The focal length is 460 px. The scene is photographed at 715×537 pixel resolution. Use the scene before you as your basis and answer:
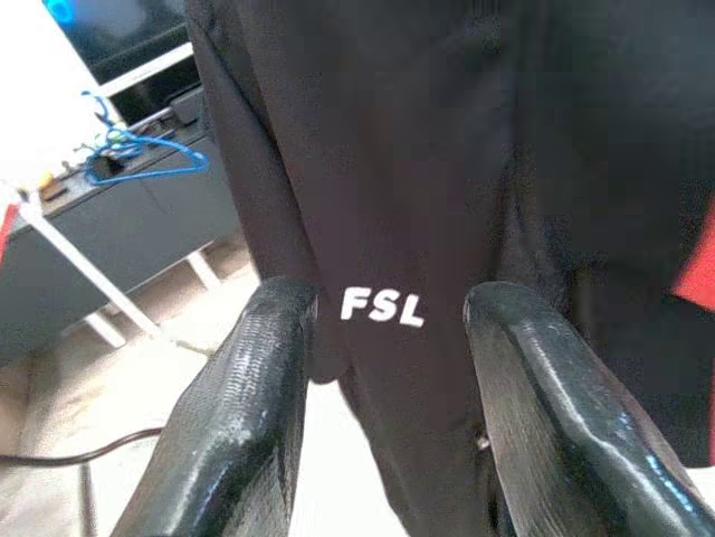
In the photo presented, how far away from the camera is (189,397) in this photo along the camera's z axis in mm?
62

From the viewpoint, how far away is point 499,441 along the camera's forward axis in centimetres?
7.9

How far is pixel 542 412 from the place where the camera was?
0.063 m

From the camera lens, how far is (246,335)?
6.9 cm

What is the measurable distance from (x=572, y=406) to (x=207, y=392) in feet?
0.161

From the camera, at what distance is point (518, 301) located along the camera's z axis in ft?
0.266

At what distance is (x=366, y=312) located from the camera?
0.307 meters

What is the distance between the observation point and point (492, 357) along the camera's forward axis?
0.272 feet

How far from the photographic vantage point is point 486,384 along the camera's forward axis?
87 millimetres

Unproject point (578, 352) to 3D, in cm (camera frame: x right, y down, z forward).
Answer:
(3.2, 1.3, 6.7)

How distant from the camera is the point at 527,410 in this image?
0.067 m

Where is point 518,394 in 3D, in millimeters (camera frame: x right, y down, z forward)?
(24, 20, 70)

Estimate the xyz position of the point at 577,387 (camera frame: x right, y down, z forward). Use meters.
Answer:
(0.030, 0.017, 0.062)
